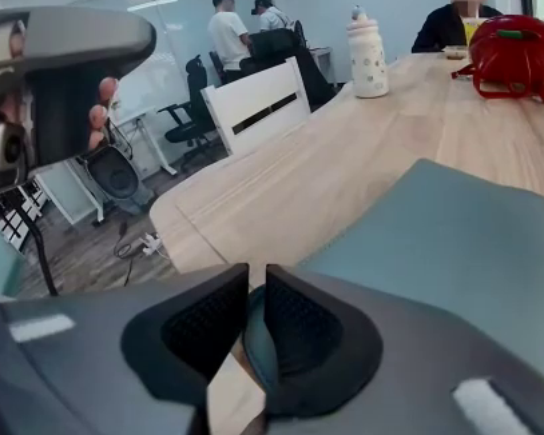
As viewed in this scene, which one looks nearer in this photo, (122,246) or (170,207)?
(170,207)

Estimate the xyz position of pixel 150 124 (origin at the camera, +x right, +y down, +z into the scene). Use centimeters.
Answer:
(-143.2, -102.3, 193.1)

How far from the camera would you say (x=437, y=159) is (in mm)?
179

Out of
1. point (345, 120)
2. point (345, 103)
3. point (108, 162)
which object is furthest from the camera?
point (108, 162)

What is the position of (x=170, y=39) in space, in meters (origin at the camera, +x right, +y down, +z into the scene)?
(-1.285, -2.158, 1.683)

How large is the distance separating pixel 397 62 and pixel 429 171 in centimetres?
83.7

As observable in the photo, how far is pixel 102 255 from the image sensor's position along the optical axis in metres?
1.310

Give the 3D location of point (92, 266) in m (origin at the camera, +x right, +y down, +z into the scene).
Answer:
(-1.326, 0.449, 1.243)

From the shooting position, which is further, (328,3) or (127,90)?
(328,3)

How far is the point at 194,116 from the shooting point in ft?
5.896

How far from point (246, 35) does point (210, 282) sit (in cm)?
215.0

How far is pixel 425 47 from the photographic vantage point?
0.730 metres

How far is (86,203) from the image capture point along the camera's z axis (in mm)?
1751

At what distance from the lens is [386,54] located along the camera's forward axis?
6.913ft

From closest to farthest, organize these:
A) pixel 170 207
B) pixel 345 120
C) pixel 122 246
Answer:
1. pixel 170 207
2. pixel 345 120
3. pixel 122 246

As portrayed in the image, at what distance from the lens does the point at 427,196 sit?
14.8cm

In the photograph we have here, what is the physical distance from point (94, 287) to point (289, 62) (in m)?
1.696

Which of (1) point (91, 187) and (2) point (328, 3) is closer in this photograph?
(1) point (91, 187)

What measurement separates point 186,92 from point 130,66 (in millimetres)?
2760

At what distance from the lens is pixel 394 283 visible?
119mm

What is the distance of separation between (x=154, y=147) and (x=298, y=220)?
2407 millimetres

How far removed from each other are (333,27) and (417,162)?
3690 millimetres

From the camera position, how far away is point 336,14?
204.0cm
